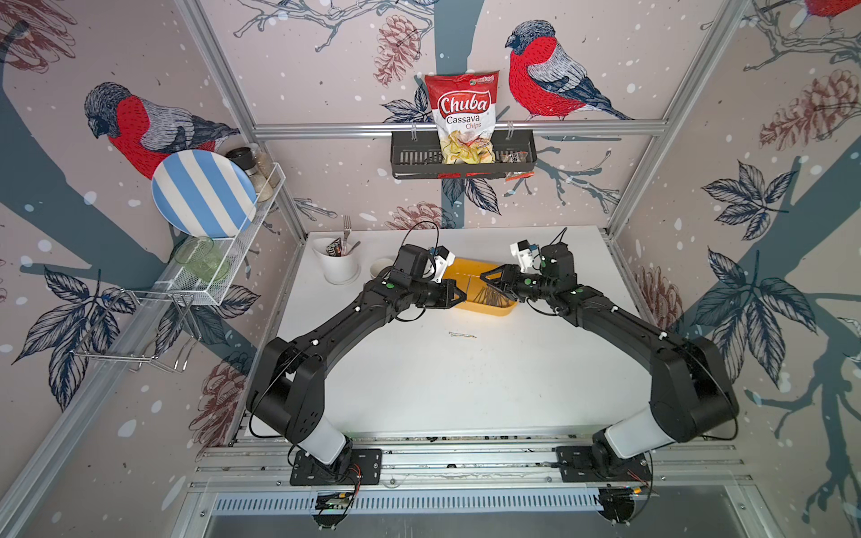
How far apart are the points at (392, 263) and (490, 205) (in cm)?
45.0
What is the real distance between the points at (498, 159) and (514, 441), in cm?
75.1
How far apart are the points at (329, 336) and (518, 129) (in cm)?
75.2
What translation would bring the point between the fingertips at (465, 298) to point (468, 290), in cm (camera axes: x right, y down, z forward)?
1.0, -1.9, 1.9
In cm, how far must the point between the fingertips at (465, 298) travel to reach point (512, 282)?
13.5
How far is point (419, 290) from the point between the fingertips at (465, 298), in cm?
16.1
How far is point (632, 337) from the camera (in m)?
0.523
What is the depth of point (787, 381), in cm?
65.3
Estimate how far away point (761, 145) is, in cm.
68.7
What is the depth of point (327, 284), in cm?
108.9
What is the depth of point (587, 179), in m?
1.145
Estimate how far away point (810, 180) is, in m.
0.601
